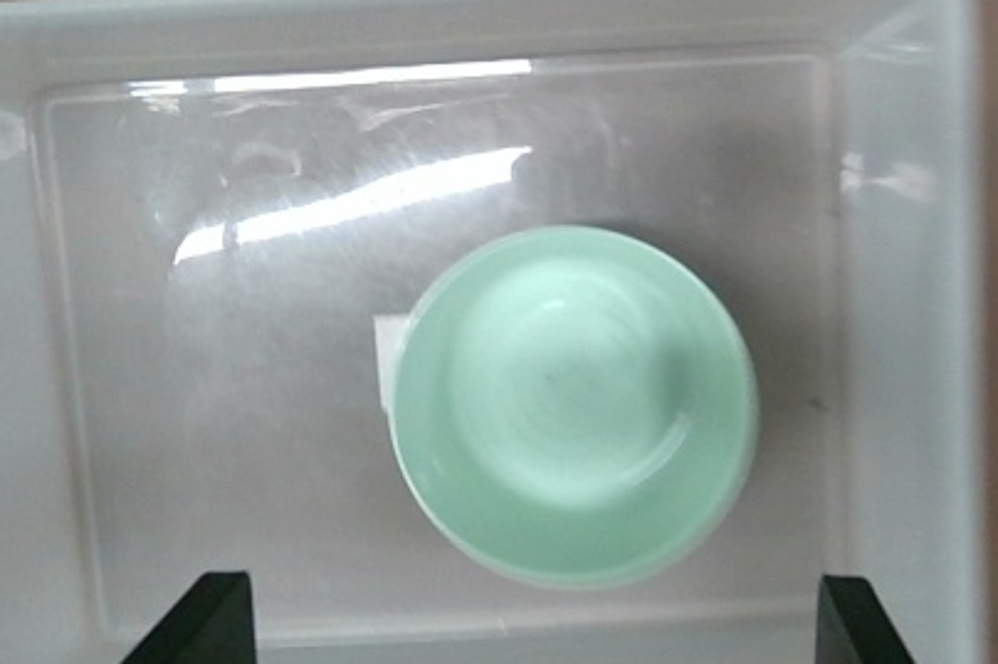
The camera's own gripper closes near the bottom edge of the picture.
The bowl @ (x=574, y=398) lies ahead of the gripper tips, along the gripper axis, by 0.19 meters.
